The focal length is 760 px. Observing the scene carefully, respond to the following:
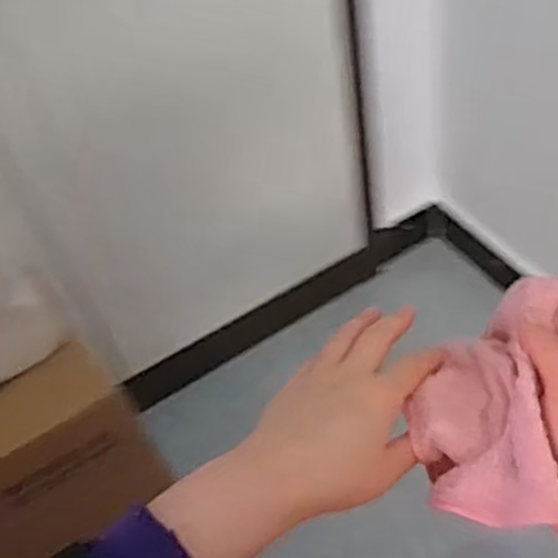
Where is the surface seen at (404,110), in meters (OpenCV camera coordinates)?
(0.186, -0.238, 1.137)

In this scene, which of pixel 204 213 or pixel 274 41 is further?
pixel 204 213

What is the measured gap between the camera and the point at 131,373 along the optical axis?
45.71 inches

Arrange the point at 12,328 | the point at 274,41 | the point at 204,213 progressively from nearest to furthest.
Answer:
the point at 12,328, the point at 274,41, the point at 204,213

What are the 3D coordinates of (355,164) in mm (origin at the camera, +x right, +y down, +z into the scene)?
(118, -164, 1161)

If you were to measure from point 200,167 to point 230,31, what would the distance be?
17.7cm

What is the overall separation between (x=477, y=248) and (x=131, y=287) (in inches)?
23.42

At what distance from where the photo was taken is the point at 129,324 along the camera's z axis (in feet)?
3.695

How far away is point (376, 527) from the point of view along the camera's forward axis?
0.979 m

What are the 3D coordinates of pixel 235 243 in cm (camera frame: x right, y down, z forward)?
(-5.7, -4.6, 116.0)

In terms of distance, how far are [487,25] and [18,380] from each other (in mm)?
751

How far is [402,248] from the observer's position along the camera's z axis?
1345 mm

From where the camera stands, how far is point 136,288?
1.106 metres

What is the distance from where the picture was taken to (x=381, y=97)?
1101mm

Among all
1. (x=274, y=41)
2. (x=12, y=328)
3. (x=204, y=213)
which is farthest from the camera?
(x=204, y=213)

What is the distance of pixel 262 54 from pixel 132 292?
357 mm

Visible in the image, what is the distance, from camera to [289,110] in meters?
1.076

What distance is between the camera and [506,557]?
0.931 metres

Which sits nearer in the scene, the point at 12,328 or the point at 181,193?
the point at 12,328

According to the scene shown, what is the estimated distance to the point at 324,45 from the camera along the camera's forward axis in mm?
1025

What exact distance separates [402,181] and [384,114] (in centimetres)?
13.3

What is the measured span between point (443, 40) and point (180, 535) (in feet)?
2.952
